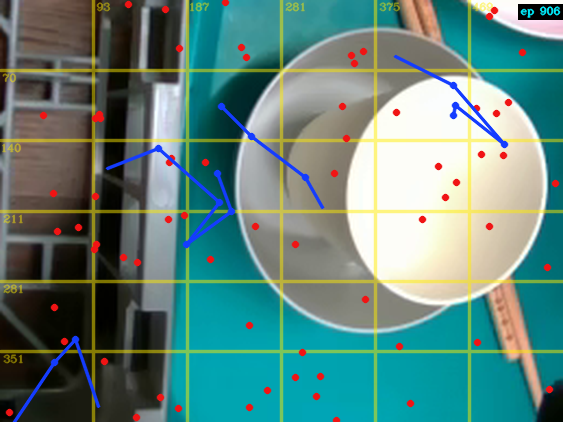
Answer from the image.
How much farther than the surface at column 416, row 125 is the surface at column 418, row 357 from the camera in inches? 4.6 inches
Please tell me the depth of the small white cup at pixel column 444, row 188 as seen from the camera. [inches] 9.8 inches
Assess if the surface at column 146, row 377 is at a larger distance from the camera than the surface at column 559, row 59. No
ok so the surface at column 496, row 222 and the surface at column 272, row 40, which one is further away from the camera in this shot The surface at column 272, row 40
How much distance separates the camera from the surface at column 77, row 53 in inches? 10.9 inches
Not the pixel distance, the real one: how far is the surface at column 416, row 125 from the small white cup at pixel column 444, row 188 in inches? 1.0 inches
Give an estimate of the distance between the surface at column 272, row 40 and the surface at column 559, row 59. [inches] 5.9 inches
